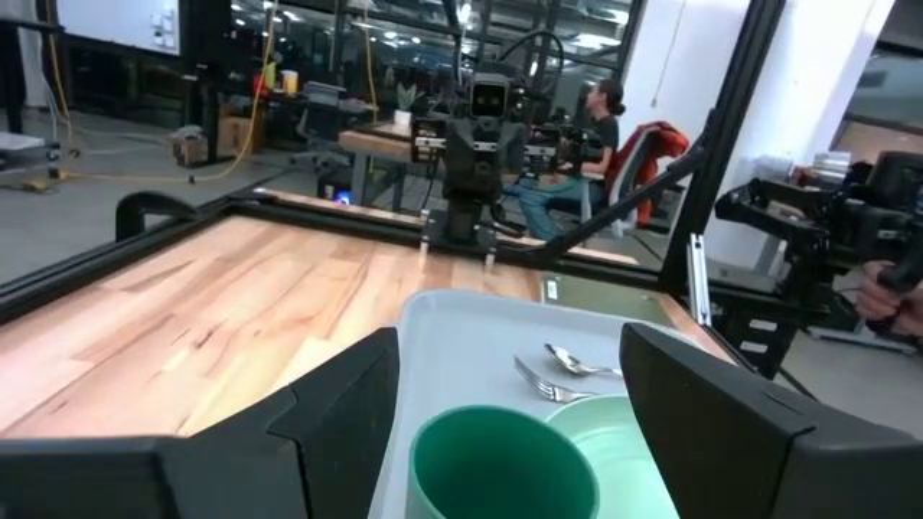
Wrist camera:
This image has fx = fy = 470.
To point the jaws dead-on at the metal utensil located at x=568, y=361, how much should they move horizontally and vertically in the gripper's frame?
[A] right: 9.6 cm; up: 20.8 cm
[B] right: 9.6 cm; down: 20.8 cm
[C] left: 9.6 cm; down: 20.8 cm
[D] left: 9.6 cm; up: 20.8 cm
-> B
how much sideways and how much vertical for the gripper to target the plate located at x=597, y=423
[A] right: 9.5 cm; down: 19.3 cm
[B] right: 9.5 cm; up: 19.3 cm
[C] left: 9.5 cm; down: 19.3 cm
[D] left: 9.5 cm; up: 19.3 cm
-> A
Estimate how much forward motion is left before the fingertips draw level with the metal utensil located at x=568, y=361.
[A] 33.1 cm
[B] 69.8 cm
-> A
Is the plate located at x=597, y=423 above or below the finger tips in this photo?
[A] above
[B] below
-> B
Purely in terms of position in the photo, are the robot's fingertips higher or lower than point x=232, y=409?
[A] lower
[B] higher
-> B
